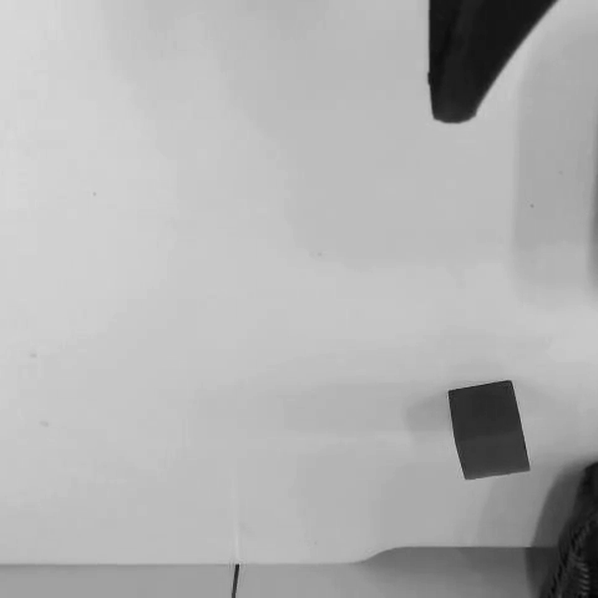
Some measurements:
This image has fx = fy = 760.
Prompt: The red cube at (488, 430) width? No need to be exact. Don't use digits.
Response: five centimetres

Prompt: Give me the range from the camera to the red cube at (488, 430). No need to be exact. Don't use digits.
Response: fifty-three centimetres

